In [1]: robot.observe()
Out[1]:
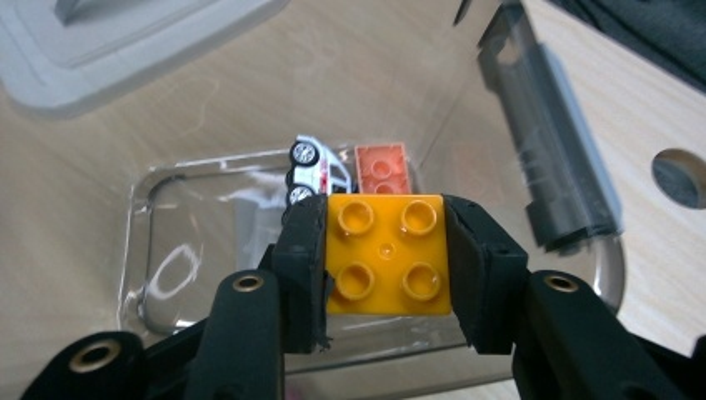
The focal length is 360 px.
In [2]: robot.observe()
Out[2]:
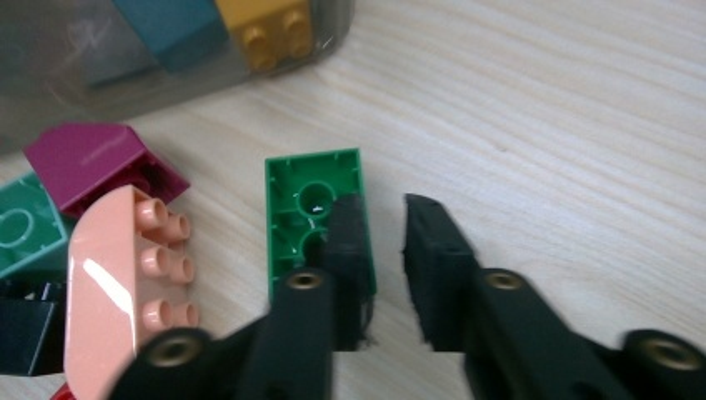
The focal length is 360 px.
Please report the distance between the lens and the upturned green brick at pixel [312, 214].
105 mm
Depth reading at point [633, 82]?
154 mm
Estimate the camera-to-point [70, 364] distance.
94 mm
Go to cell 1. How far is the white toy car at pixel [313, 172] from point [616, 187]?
221 mm
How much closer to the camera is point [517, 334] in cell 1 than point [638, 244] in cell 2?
56 mm
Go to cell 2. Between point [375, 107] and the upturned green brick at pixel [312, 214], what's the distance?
69 mm
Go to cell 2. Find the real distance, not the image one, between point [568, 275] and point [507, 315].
85 mm
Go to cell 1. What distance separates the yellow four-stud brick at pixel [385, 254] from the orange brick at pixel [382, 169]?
139 mm
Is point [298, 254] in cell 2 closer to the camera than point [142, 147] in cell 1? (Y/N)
Y
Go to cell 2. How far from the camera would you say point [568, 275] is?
127 mm
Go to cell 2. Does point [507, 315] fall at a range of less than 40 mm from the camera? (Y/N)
N
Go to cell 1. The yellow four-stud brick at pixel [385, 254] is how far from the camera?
94 mm
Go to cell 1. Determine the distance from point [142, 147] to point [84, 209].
55 mm
